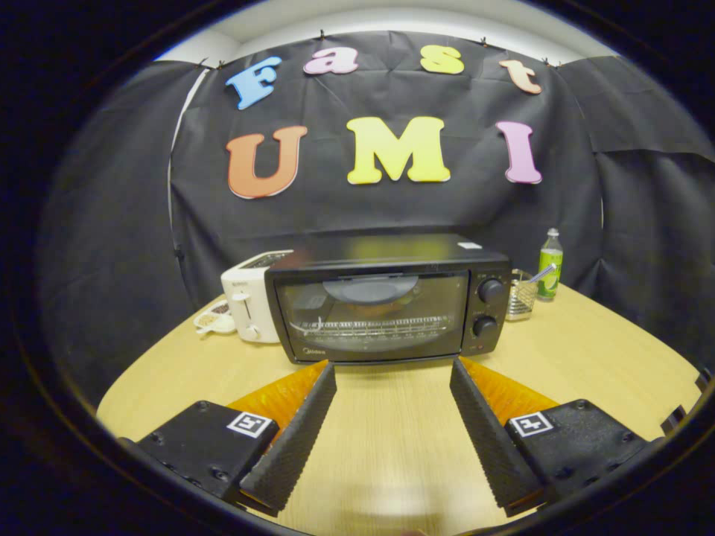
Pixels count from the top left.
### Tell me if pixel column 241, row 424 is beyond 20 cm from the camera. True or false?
false

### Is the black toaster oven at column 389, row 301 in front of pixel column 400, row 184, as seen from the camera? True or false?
true

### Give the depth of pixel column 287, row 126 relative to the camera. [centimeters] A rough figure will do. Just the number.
83

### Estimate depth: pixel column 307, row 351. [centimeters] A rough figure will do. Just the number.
31

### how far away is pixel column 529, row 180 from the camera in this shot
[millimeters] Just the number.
741

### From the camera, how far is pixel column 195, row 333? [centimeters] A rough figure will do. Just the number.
45

